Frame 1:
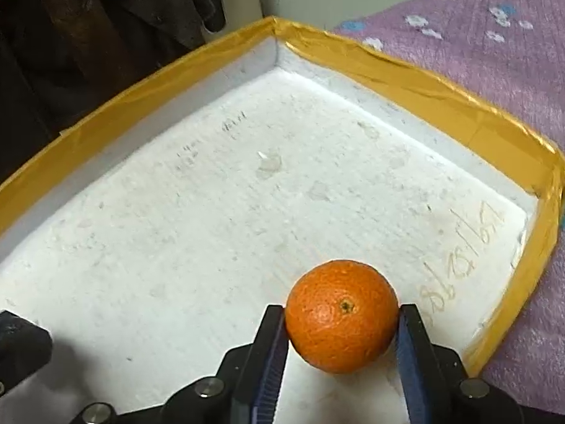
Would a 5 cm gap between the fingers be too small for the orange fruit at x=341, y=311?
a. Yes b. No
b.

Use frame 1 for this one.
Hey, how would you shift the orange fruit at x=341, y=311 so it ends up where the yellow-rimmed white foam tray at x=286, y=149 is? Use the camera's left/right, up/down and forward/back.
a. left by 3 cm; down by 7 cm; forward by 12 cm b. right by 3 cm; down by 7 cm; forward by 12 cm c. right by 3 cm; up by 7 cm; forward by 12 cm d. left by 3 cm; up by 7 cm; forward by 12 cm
d.

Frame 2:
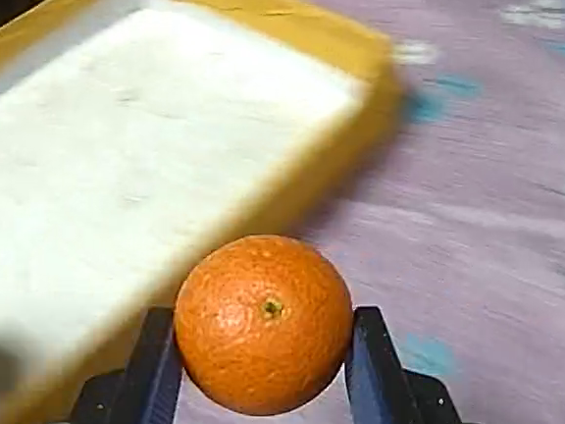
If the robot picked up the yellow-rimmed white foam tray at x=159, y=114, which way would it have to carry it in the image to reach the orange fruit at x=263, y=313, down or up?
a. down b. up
a.

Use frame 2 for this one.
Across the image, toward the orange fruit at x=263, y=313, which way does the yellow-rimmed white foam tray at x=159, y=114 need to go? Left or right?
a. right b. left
a.

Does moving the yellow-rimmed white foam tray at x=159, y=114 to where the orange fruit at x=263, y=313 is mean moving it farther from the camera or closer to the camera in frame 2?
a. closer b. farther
a.

